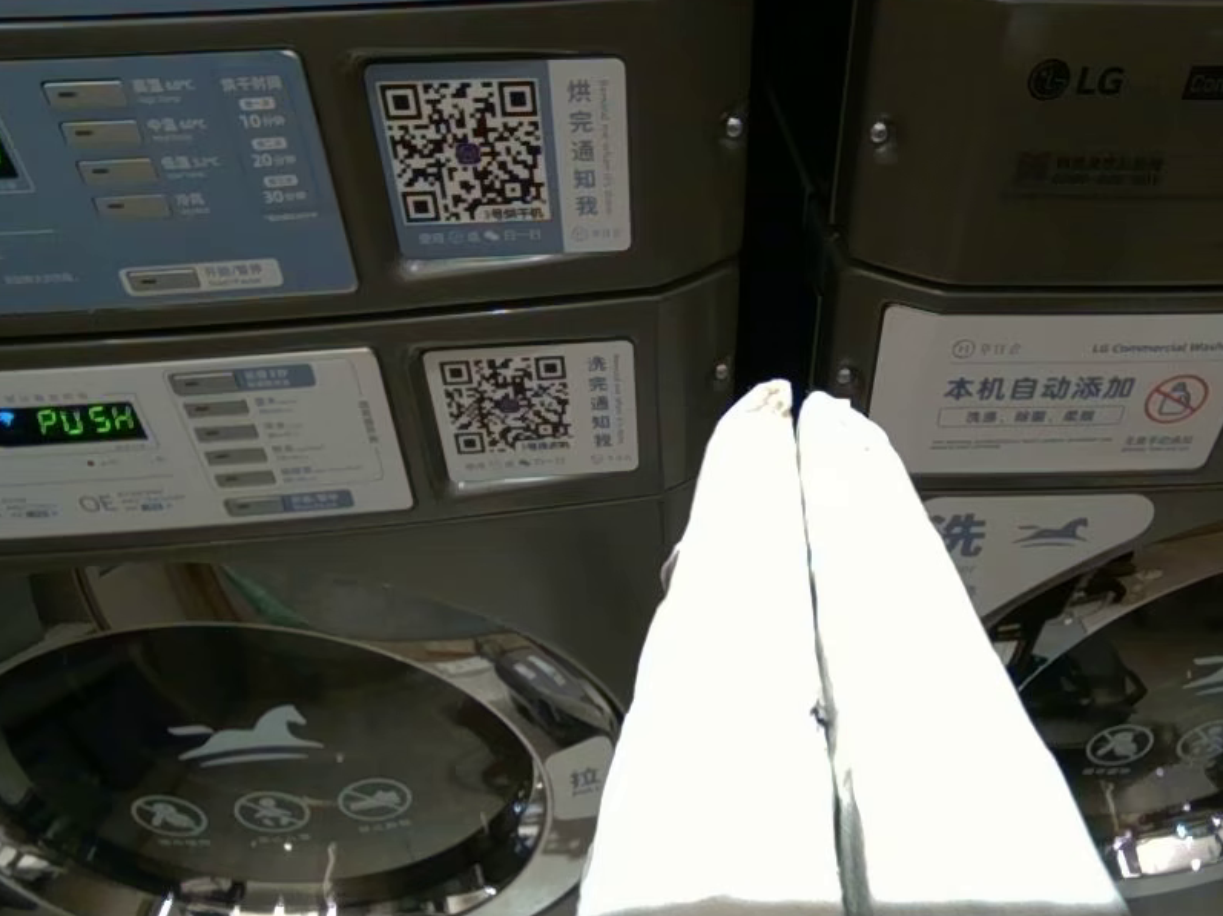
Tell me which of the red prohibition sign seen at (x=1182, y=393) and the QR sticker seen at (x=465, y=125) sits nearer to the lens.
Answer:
QR sticker
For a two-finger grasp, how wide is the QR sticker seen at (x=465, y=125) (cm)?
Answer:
6.2
